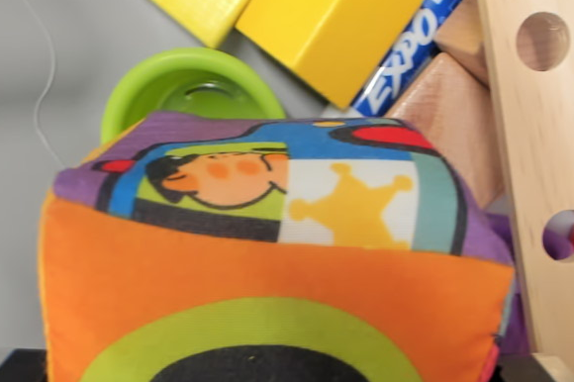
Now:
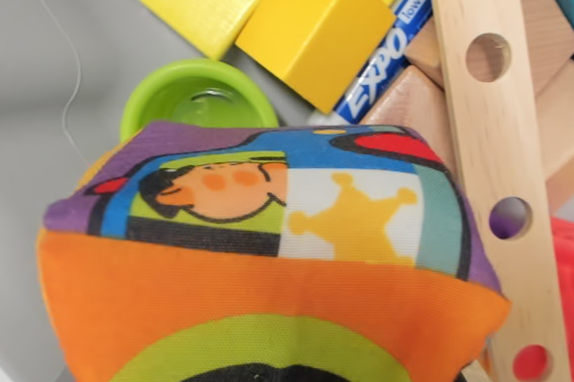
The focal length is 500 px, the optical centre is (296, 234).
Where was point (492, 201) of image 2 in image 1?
[546, 214]
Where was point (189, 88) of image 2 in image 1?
[182, 81]
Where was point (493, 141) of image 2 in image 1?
[547, 142]
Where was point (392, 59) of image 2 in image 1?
[419, 46]
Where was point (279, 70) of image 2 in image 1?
[288, 58]
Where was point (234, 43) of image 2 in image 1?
[234, 26]
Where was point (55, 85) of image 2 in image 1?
[24, 77]
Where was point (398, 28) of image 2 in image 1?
[427, 9]
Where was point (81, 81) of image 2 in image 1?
[56, 73]
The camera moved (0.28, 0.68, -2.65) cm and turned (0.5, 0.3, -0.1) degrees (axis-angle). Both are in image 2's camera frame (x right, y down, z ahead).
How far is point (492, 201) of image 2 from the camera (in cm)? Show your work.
Match in image 1: (546, 214)
Lens distortion: small
Without the rotation = (546, 214) rotated by (-0.5, -0.3, 0.1) degrees = (543, 219)
Parallax in x = 543 - 492 = 51 px
Pixels from centre = 543 - 296 = 247 px
Depth = (focal length * move right - pixels from centre * move ahead) / parallax = (500 * 0.28 - 247 * (-2.65)) / 51 = (140 - (-654.55)) / 51 = 794.55 / 51 = 15.6 cm
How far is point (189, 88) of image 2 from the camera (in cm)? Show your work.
Match in image 1: (182, 81)
Lens distortion: small
Without the rotation = (182, 81) rotated by (-0.5, -0.3, 0.1) degrees = (180, 85)
Parallax in x = 180 - 189 = -9 px, too small to triangulate
Depth ≈ 18.6 cm
